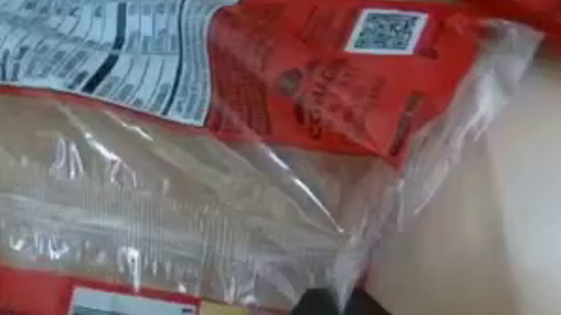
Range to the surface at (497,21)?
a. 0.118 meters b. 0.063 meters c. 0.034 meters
a.
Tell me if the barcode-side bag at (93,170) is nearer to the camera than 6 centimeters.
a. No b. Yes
a.
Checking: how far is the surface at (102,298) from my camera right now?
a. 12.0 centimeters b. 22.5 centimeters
a.
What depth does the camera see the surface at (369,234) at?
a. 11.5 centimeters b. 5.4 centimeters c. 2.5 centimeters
a.
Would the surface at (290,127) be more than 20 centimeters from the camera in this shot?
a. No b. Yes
a.
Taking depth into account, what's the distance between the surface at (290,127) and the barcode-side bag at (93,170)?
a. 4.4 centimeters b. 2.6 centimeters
a.
